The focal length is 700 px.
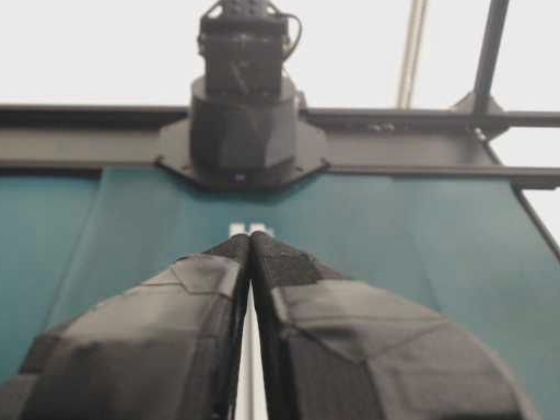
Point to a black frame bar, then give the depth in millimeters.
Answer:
(46, 136), 922 millimeters

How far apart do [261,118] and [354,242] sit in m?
0.171

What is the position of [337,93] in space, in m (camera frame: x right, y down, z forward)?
(0.131, -0.266, 1.594)

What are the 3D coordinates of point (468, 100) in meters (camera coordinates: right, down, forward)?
(0.286, -0.167, 1.070)

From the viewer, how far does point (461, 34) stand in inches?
60.09

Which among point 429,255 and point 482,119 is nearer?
point 429,255

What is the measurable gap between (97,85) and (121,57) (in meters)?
0.089

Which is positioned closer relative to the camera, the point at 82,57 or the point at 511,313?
the point at 511,313

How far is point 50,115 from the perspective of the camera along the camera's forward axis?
976 mm

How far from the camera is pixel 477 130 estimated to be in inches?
38.93

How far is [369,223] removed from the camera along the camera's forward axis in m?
0.739

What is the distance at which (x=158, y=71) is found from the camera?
1512mm

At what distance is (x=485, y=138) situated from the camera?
3.175 feet

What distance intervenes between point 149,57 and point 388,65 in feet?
1.735

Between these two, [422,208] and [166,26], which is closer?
[422,208]

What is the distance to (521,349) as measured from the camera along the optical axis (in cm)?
57.5

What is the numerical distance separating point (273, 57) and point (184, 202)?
7.30 inches

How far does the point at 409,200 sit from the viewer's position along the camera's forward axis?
79.0 cm
